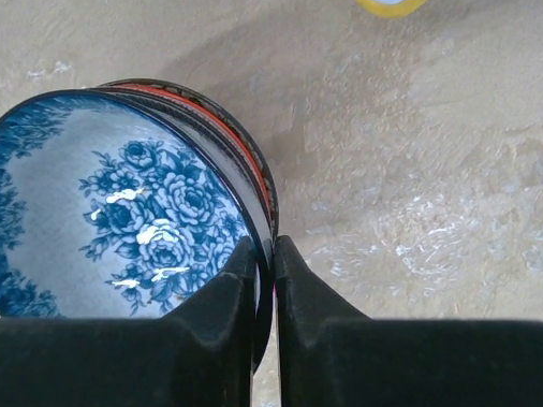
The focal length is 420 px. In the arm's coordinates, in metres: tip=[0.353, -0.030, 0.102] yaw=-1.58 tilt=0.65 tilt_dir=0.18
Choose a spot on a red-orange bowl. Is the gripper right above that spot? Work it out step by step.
Red-orange bowl: pixel (246, 146)
Where the gripper would land: (290, 186)
Error right in the image ≈ -0.011 m
Error up in the image ≈ 0.032 m
Image right, in the arm's axes = (cos(yaw), sin(yaw)) = (cos(-1.58), sin(-1.58)) = (-0.009, -1.000)
Image up, in the arm's axes = (-sin(yaw), cos(yaw)) = (1.000, -0.009)
Move = error right · image right + error up · image up = -0.011 · (-0.009, -1.000) + 0.032 · (1.000, -0.009) = (0.032, 0.011) m
Goal = tip + move = (0.353, -0.030) + (0.032, 0.011) = (0.385, -0.019) m
Length of the move = √(0.032² + 0.011²) = 0.034 m
Lined up (within 0.02 m)? 0.034 ≥ 0.02, so no
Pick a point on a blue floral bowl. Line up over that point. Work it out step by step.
Blue floral bowl: pixel (102, 216)
Where the gripper would land: (290, 186)
Error right in the image ≈ -0.071 m
Error up in the image ≈ 0.003 m
Image right, in the arm's axes = (cos(yaw), sin(yaw)) = (cos(-1.58), sin(-1.58)) = (-0.009, -1.000)
Image up, in the arm's axes = (-sin(yaw), cos(yaw)) = (1.000, -0.009)
Move = error right · image right + error up · image up = -0.071 · (-0.009, -1.000) + 0.003 · (1.000, -0.009) = (0.004, 0.071) m
Goal = tip + move = (0.353, -0.030) + (0.004, 0.071) = (0.357, 0.041) m
Length of the move = √(0.004² + 0.071²) = 0.071 m
Lined up to begin with (within 0.02 m)? 0.071 ≥ 0.02, so no
